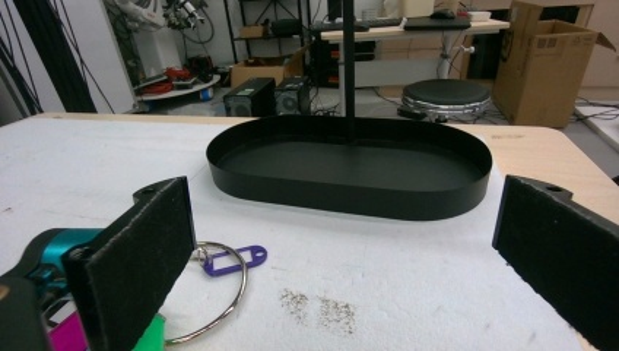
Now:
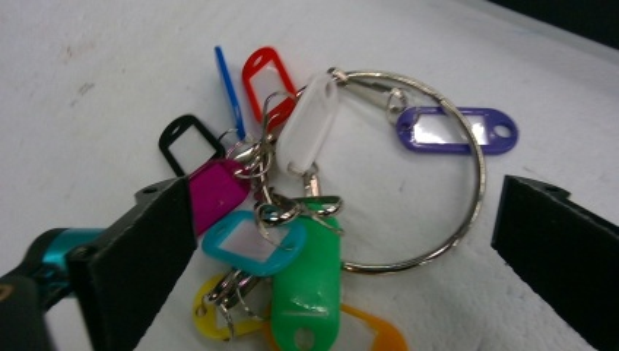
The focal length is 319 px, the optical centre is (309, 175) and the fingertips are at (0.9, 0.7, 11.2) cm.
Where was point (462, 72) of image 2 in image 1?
[239, 232]
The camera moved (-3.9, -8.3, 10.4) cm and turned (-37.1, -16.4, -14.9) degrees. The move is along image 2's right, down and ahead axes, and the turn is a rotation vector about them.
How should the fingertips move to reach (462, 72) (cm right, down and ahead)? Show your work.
In image 1: (239, 232)
Lens distortion: small
Without the rotation = (239, 232) rotated by (37.1, 16.4, 14.9) degrees = (347, 5)
Disparity in x = 347 − 462 = -115 px
Pixels from centre = 347 − 309 = 38 px
Depth = (focal length × move right − pixels from centre × move ahead) / disparity = (319 × (-3.9) − 38 × 10.4) / (-115) = (-1244.1 − 395.2) / (-115) = -1639.3 / (-115) = 14.3 cm
Right of the camera = (x − centre x) × depth / focal length = (462 − 309) × 14.3 / 319 = 6.9 cm
Down from the camera = (y − centre y) × depth / focal length = (72 − 175) × 14.3 / 319 = -4.6 cm
Offset = (right, down, depth) − fingertips = (6.9, -4.6, 14.3) − (0.9, 0.7, 11.2) = (6.0, -5.3, 3.1) cm
Between the fingers? no
